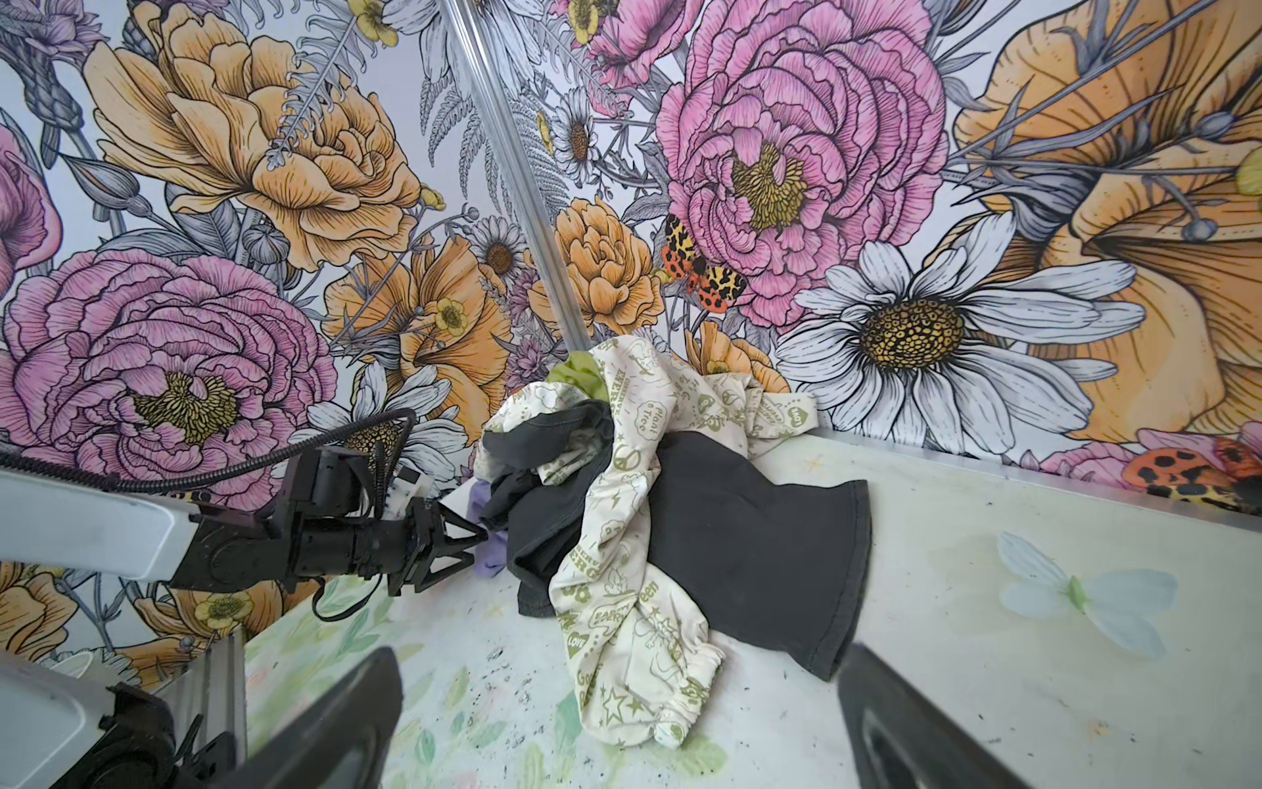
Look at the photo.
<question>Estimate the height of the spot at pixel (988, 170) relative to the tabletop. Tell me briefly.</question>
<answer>It's 27.4 centimeters up.</answer>
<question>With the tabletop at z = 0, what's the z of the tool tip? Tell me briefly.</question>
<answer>The tips are 29.4 centimeters up.</answer>
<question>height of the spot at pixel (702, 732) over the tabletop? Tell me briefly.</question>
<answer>It's 0.0 centimeters up.</answer>
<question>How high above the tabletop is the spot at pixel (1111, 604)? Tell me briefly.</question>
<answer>It's 0.0 centimeters up.</answer>
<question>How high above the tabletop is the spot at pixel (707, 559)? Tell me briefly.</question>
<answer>Its height is 2.1 centimeters.</answer>
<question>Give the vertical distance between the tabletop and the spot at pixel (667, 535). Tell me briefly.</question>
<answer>Its height is 4.1 centimeters.</answer>
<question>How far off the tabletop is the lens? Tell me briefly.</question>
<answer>The camera is at 37.9 centimeters.</answer>
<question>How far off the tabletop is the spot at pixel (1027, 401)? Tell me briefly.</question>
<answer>Its height is 6.2 centimeters.</answer>
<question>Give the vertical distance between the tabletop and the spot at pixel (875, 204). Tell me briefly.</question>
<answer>It's 26.2 centimeters up.</answer>
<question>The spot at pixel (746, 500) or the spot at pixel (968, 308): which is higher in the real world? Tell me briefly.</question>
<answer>It's the spot at pixel (968, 308).</answer>
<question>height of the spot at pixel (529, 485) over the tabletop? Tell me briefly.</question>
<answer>Its height is 9.1 centimeters.</answer>
